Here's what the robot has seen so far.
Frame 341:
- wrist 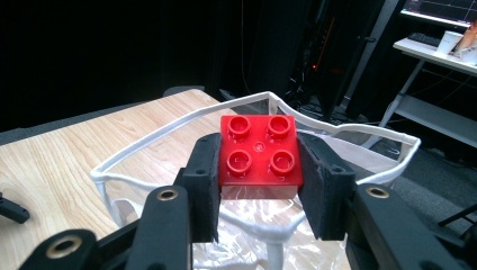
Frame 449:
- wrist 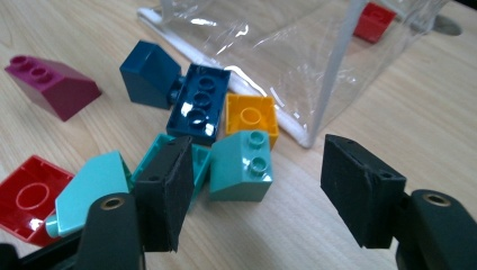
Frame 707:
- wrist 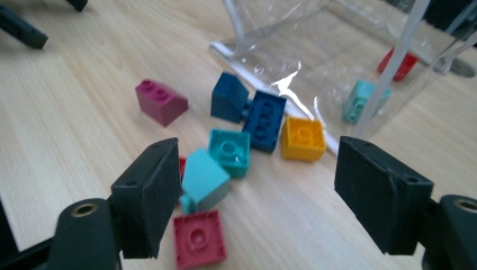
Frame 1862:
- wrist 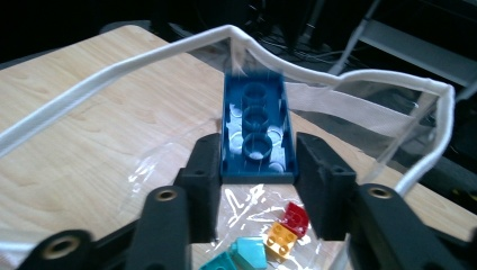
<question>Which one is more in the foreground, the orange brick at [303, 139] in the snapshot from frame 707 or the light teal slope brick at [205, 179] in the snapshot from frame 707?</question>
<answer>the light teal slope brick</answer>
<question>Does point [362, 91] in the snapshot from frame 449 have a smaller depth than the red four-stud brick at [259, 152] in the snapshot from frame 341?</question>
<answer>no</answer>
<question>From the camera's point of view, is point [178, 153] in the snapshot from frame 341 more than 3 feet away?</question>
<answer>no</answer>
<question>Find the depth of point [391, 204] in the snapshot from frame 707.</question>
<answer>roughly 0.2 feet</answer>
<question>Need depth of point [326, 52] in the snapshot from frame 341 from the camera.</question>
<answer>roughly 6.3 feet</answer>
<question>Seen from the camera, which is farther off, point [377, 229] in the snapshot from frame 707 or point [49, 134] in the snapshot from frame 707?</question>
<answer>point [49, 134] in the snapshot from frame 707</answer>
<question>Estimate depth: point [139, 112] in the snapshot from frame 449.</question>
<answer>roughly 0.6 feet</answer>
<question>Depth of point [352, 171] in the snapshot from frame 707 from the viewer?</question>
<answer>roughly 0.3 feet</answer>
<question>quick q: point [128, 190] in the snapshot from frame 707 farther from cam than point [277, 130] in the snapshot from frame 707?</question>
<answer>no</answer>
